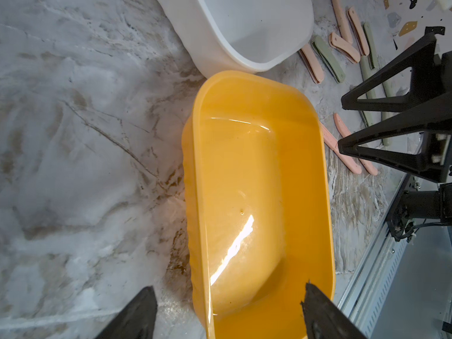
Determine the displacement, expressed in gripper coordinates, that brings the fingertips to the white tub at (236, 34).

right 8 millimetres / up 133 millimetres / forward 242 millimetres

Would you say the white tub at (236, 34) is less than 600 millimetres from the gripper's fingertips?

yes

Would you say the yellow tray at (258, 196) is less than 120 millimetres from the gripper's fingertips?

no

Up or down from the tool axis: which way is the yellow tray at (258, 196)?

down

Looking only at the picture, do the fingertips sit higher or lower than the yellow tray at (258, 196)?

lower

